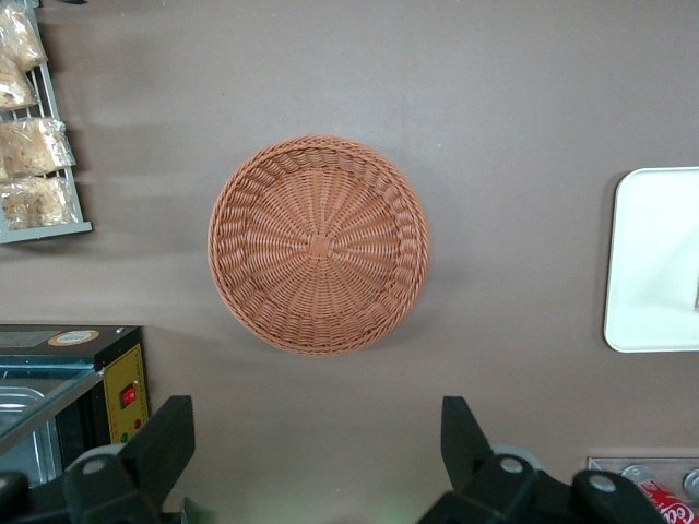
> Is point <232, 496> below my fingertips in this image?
yes
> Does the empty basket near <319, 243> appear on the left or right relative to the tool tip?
left
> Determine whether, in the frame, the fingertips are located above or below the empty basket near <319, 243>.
below
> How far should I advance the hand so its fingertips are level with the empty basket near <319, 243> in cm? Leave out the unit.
44.3
